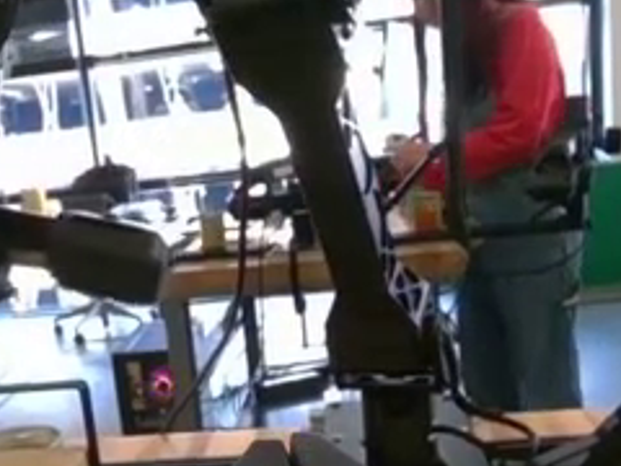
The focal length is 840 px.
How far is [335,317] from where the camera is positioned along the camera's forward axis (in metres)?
0.590

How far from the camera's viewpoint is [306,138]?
20.14 inches

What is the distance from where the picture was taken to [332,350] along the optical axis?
609mm

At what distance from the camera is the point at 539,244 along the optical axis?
82.21 inches

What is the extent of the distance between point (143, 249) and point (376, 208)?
32.4 centimetres

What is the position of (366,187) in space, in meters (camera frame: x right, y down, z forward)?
(0.033, -0.027, 0.542)

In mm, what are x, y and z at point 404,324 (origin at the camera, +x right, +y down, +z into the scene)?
(64, 65, 590)

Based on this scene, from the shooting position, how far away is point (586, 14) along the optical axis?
4.090m

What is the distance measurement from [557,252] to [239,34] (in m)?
1.751

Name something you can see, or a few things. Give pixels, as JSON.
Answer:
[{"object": "person", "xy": [495, 138]}]

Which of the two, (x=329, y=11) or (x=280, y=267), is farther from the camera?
(x=280, y=267)

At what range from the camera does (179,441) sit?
2.544 feet

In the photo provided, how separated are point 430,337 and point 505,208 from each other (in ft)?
4.937

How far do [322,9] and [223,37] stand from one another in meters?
0.055

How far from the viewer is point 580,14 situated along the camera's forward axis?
4.107m

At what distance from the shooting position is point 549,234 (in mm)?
2088
